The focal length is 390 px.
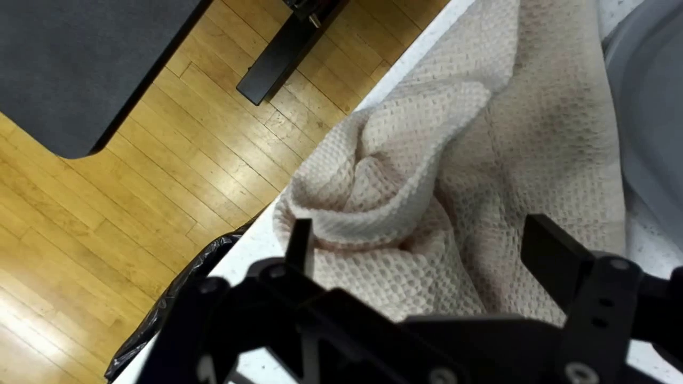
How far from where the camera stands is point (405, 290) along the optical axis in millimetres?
174

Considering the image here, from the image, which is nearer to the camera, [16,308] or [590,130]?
[590,130]

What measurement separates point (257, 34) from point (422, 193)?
958 millimetres

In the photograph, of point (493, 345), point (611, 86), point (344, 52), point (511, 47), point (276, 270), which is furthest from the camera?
point (344, 52)

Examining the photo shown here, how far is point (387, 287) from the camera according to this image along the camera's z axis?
174mm

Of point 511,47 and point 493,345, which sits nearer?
point 493,345

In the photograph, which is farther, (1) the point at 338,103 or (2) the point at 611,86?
(1) the point at 338,103

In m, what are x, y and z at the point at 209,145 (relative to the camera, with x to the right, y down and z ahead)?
(-0.369, -0.130, 1.078)

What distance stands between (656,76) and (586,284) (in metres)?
0.166

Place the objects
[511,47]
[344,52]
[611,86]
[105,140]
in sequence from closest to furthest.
[511,47] → [611,86] → [105,140] → [344,52]

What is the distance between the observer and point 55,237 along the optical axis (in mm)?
1182

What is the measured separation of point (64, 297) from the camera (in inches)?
48.53

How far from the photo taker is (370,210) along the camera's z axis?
0.603 ft

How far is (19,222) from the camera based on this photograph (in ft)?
3.863

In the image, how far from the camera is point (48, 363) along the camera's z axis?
1.299m

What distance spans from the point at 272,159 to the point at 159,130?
1.052 ft

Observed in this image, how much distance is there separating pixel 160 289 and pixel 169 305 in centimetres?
60.9

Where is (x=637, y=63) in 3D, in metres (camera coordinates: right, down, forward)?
(0.151, -0.066, 0.201)

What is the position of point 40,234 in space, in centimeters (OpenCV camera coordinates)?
(-91.6, 12.9, 118.4)

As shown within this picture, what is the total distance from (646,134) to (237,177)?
100.1cm

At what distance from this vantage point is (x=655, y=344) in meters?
0.117

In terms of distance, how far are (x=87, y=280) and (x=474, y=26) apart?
1.382 m

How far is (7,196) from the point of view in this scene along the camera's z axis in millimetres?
1160
